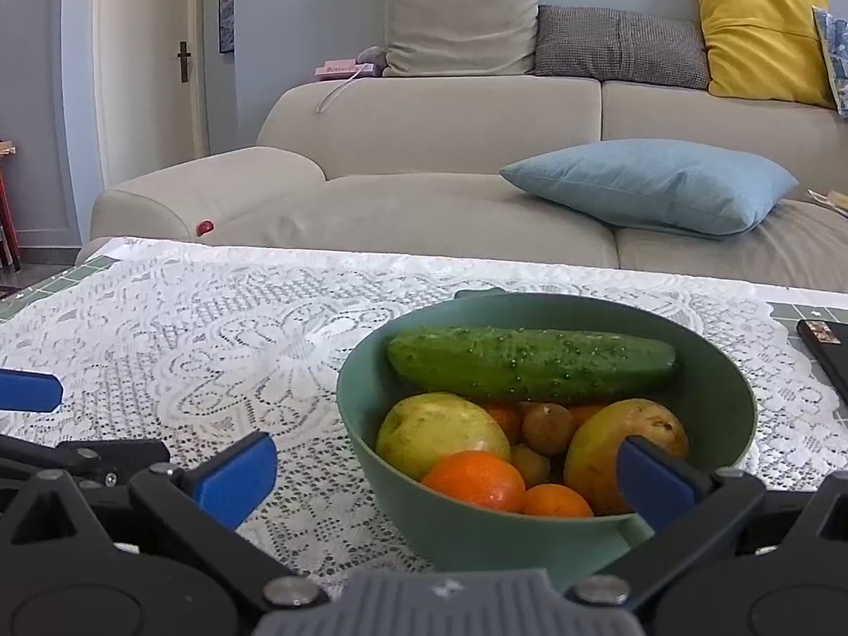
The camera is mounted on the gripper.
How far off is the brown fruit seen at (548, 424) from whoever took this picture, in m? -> 0.266 m.
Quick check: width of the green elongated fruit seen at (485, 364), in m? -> 0.036 m.
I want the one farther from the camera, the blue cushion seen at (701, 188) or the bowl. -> The blue cushion.
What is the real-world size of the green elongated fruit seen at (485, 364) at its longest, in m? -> 0.156 m.
